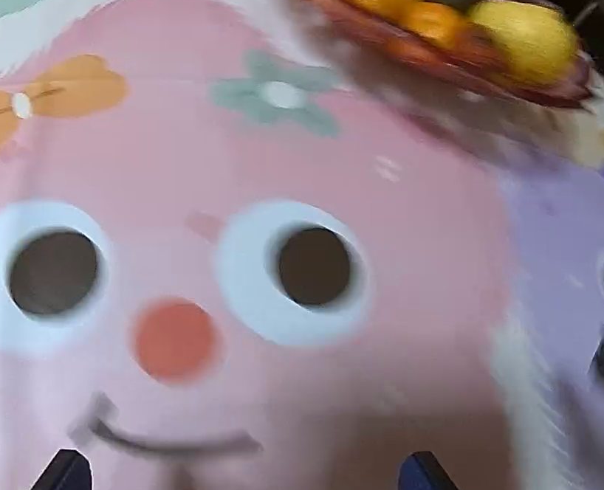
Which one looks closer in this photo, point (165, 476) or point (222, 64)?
point (165, 476)

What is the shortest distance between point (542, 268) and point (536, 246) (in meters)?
0.015

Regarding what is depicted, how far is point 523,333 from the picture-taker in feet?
0.741

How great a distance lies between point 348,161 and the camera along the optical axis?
0.235 m

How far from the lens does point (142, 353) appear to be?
16.1 centimetres

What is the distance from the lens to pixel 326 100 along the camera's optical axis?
252mm

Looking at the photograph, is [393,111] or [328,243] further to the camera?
[393,111]

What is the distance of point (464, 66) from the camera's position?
197mm

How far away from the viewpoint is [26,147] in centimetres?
18.5

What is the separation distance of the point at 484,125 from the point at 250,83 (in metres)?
0.163

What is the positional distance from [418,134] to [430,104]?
36 mm

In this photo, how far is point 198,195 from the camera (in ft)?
0.652

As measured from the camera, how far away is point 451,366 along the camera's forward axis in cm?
20.2

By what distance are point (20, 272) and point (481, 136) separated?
0.920 ft

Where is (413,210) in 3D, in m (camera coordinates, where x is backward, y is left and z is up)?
(-0.235, -0.059, 0.019)

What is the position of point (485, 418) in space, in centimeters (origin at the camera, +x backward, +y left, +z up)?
(-19.6, -9.1, -7.8)
